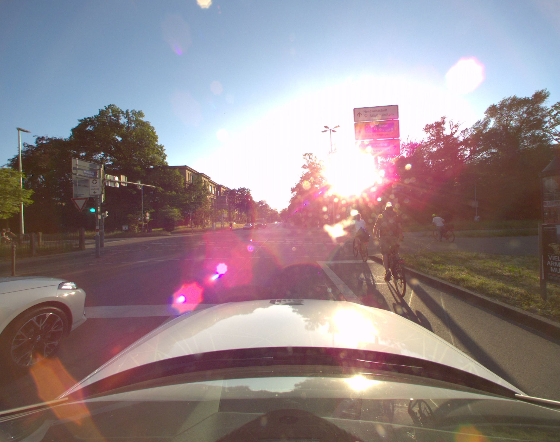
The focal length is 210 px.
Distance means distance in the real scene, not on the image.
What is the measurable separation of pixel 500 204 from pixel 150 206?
6878 cm

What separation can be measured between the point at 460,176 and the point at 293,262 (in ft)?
150

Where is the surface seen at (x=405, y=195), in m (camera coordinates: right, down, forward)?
(21.32, -4.23, 36.78)

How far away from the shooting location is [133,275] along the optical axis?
6.56 m

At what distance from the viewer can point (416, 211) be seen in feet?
128

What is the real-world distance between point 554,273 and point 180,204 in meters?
49.2

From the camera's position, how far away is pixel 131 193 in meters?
42.5

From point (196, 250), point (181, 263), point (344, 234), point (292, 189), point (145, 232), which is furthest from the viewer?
point (292, 189)

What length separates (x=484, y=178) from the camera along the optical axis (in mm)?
38986

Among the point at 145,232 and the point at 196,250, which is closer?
the point at 196,250

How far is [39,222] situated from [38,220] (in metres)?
0.51

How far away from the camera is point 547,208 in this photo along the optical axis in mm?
14929

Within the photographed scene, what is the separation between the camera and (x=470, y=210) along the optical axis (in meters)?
38.2

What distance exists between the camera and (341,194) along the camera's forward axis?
4067cm

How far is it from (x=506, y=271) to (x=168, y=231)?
4163 cm

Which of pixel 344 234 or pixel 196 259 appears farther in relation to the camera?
pixel 344 234

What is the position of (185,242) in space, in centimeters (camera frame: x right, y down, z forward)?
(-866, 193, 1846)

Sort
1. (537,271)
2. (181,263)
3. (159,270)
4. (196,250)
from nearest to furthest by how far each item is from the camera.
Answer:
(537,271), (159,270), (181,263), (196,250)

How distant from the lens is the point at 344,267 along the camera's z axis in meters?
6.66

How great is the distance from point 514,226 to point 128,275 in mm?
22783

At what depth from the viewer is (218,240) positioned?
19.1 m

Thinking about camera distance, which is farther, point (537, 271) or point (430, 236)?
point (430, 236)

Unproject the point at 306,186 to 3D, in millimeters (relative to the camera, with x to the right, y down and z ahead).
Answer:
(5902, -8462, 54149)
